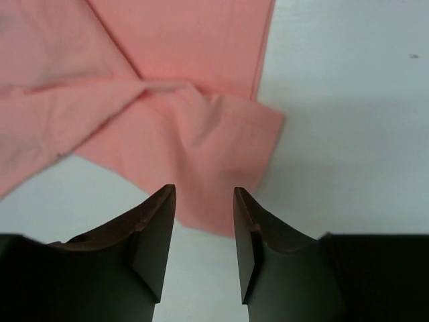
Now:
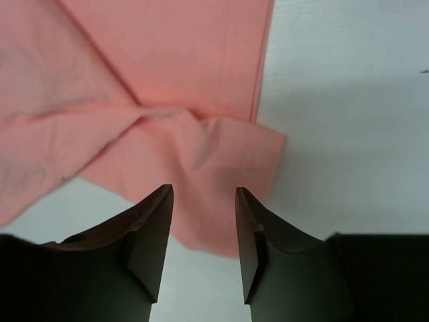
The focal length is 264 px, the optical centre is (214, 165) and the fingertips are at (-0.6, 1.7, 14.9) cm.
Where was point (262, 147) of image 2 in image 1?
[261, 126]
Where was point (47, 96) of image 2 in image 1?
[49, 67]
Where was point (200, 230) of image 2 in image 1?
[197, 207]
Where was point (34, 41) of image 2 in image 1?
[40, 8]
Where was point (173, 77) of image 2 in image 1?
[178, 52]
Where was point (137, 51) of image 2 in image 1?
[143, 25]
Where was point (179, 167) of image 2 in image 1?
[179, 144]
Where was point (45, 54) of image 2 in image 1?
[50, 22]
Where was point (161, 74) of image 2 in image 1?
[166, 48]
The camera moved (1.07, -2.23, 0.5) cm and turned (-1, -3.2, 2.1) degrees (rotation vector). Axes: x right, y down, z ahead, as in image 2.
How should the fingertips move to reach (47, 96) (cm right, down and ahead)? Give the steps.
In image 1: (49, 67)
Lens distortion: small
Without the rotation = (49, 67) rotated by (1, 3.2, -2.1) degrees = (64, 71)
Parallax in y = 71 - 96 = -25 px
Pixels from centre = 71 - 165 = -94 px
Depth = (focal length · move down - pixels from centre · move ahead) / parallax = (264 · (-2.23) - (-94) · 0.5) / (-25) = (-588.72 - (-47)) / (-25) = -541.72 / (-25) = 21.7 cm
Right of the camera ≈ -13.9 cm
Down from the camera ≈ -5.7 cm
Offset = (right, down, depth) - fingertips = (-13.9, -5.7, 21.7) - (-0.6, 1.7, 14.9) = (-13.3, -7.4, 6.8) cm
Between the fingers? no
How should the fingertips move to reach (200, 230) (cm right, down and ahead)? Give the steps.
In image 1: (197, 207)
Lens distortion: small
Without the rotation = (197, 207) rotated by (1, 3.2, -2.1) degrees = (213, 203)
Parallax in y = 203 - 230 = -27 px
Pixels from centre = 203 - 165 = 38 px
Depth = (focal length · move down - pixels from centre · move ahead) / parallax = (264 · (-2.23) - 38 · 0.5) / (-27) = (-588.72 - 19) / (-27) = -607.72 / (-27) = 22.5 cm
Right of the camera = (x - centre x) · depth / focal length = (200 - 214) · 22.5 / 264 = -1.2 cm
Down from the camera = (y - centre y) · depth / focal length = (230 - 165) · 22.5 / 264 = 5.5 cm
Offset = (right, down, depth) - fingertips = (-1.2, 5.5, 22.5) - (-0.6, 1.7, 14.9) = (-0.6, 3.8, 7.6) cm
Between the fingers? no
